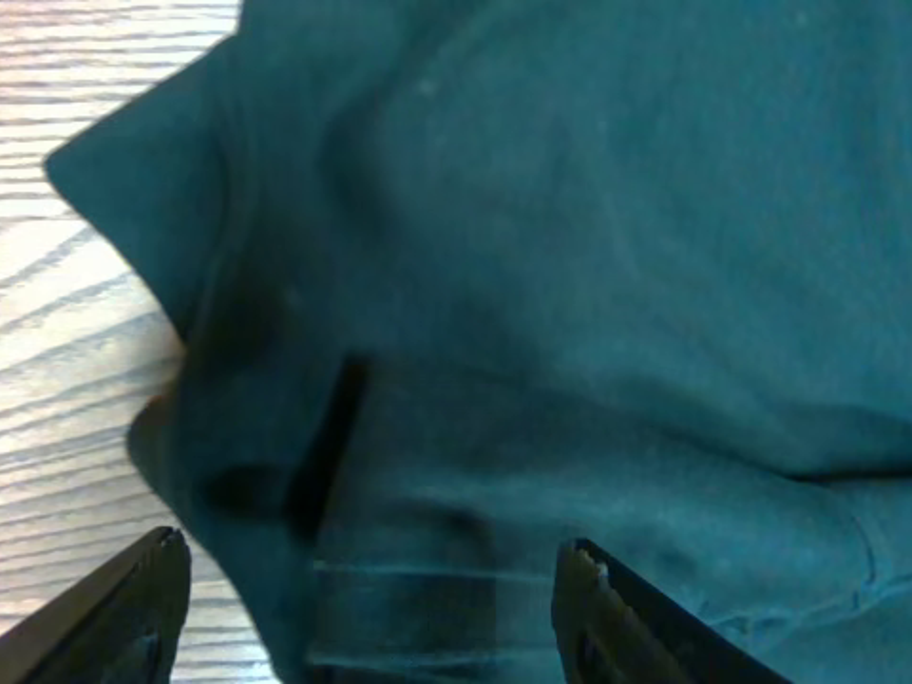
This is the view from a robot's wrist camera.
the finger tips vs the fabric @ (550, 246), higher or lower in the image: Lower.
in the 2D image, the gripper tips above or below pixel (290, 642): Above.
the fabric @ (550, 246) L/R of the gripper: Right.
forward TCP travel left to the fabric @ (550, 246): 0.12 m.
